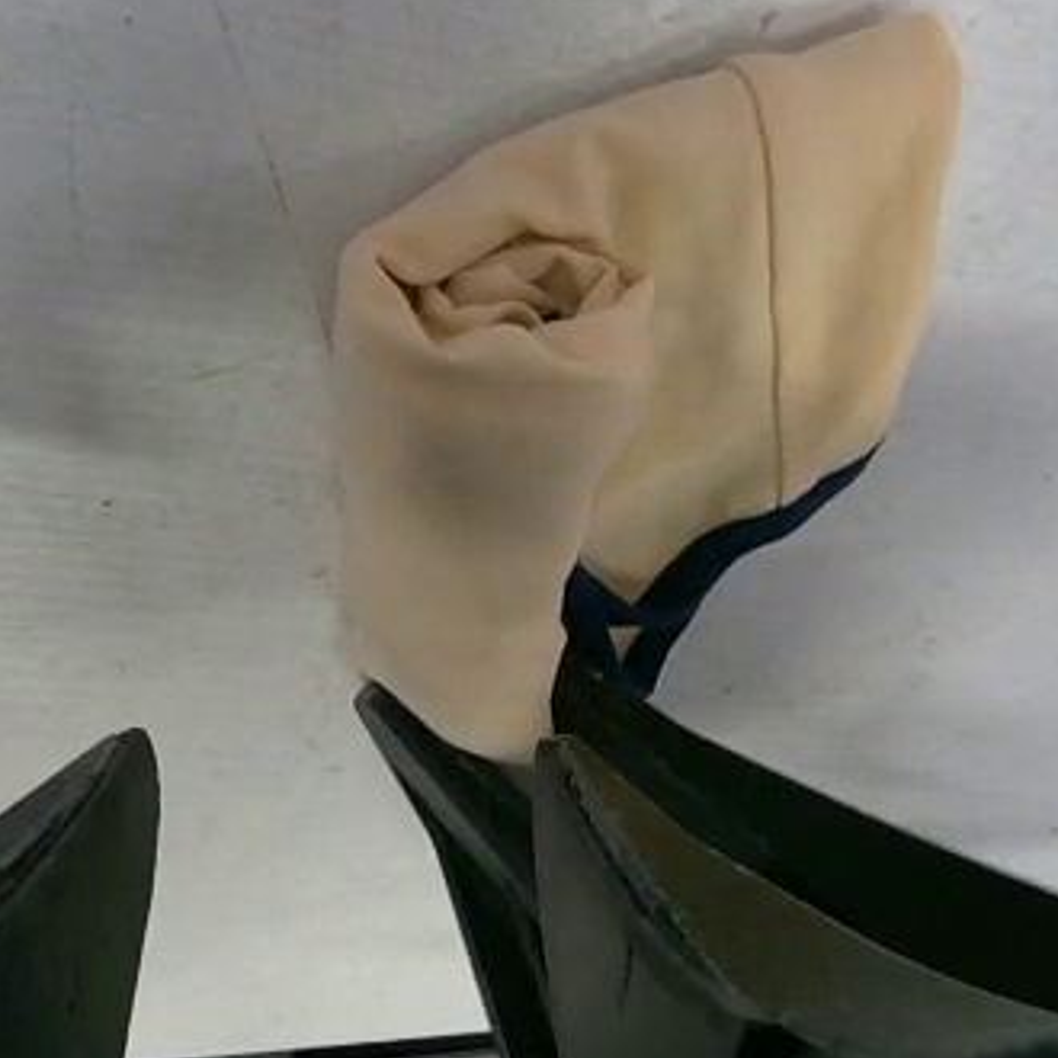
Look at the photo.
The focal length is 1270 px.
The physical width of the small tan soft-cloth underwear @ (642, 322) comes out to 102mm.
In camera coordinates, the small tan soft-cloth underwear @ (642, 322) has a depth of 149mm.
